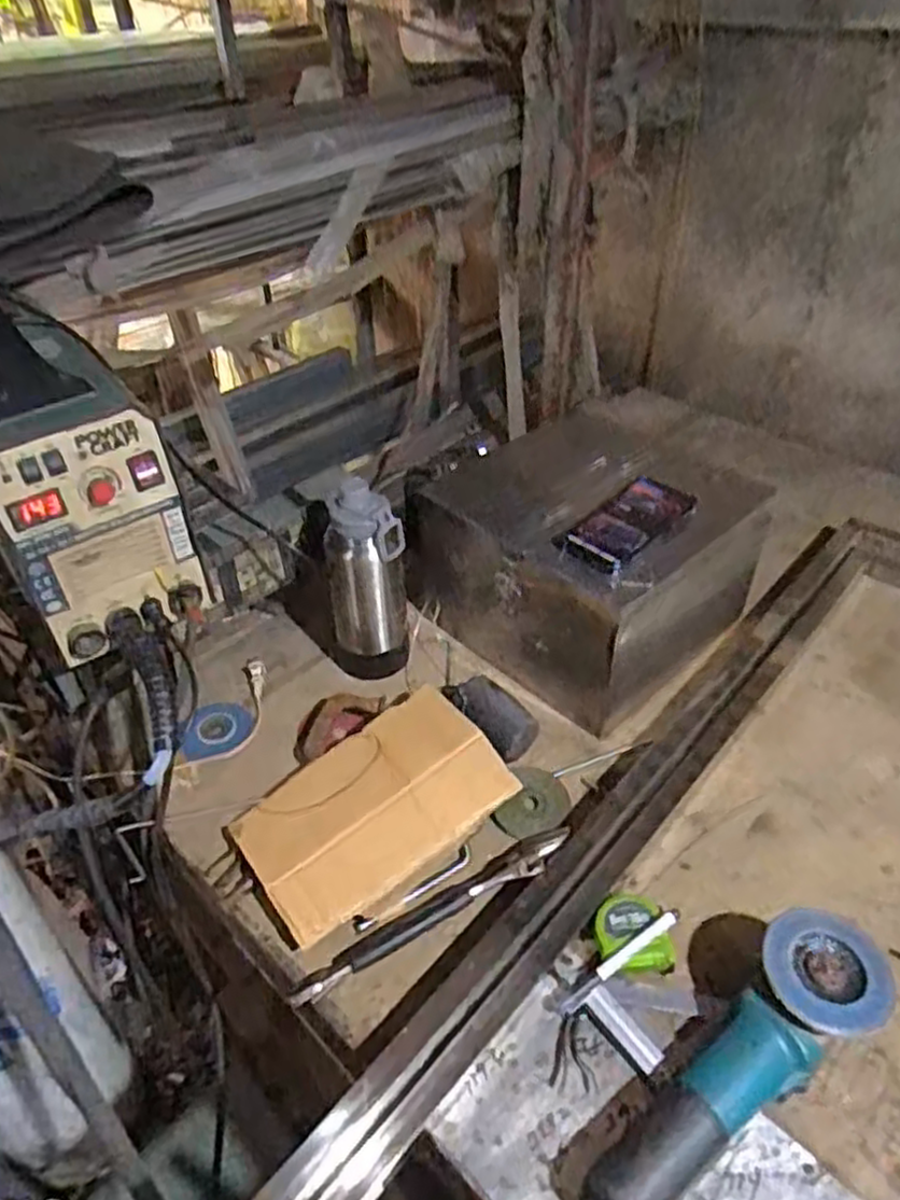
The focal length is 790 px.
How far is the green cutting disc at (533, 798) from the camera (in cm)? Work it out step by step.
Edge pixels: (544, 770), (515, 840)
Actual size ≈ 8.1 cm
Apparent size = √((544 - 515)² + (840 - 770)²) = 76 px
Depth = focal length × actual size / apparent size = 790 × 8.1 / 76 = 84.2 cm
